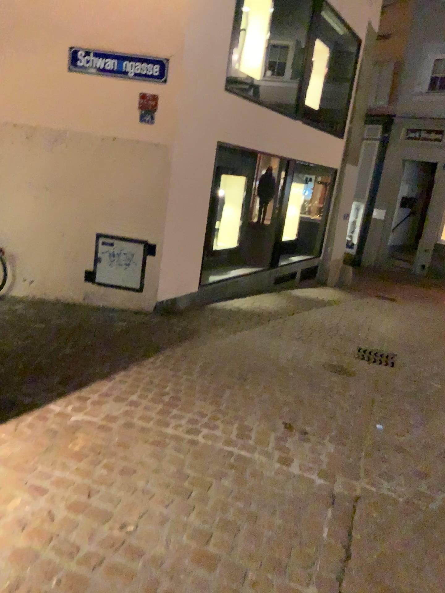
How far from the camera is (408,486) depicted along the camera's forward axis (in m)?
2.53

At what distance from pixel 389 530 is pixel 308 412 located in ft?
3.94

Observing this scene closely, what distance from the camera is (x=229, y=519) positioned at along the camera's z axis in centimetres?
206

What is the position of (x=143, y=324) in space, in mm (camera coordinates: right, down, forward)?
(-761, 335, 4797)

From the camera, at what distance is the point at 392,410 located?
140 inches

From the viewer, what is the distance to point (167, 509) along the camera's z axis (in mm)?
2066

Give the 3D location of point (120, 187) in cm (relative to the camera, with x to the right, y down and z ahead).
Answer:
(-99, -101, 484)

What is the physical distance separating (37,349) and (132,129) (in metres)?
2.25

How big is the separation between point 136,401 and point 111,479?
2.99 ft

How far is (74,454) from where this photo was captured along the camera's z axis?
243 centimetres

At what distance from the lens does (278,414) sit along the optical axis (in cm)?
321

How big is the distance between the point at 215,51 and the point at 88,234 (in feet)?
7.29

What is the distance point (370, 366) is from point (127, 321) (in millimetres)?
2356

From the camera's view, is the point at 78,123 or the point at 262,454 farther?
the point at 78,123

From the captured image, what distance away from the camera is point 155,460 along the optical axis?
244cm

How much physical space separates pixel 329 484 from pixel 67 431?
1.40 meters

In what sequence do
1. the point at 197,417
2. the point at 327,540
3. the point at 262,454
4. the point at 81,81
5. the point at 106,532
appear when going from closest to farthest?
1. the point at 106,532
2. the point at 327,540
3. the point at 262,454
4. the point at 197,417
5. the point at 81,81

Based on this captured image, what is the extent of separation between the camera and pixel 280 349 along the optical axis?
4680mm

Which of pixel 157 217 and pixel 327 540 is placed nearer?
pixel 327 540

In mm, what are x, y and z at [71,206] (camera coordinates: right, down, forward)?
(-1496, -838, 4910)

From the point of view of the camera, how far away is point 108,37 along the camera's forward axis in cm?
450

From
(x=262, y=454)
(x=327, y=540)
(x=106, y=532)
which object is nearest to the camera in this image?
(x=106, y=532)

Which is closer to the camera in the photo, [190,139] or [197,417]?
[197,417]
